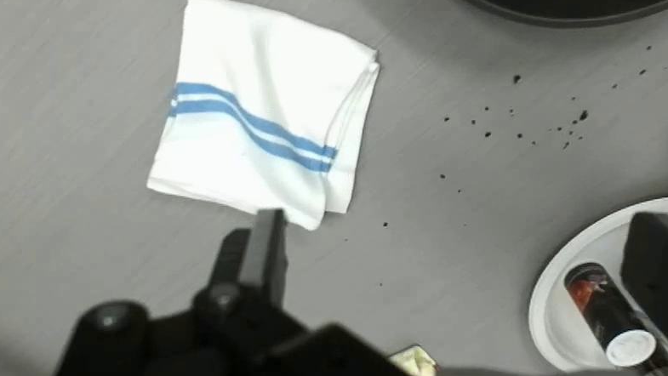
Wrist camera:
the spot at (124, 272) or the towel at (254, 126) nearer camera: The towel at (254, 126).
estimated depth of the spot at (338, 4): 17.7 inches.
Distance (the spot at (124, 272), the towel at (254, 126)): 8.3 inches.
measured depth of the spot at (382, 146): 20.1 inches.
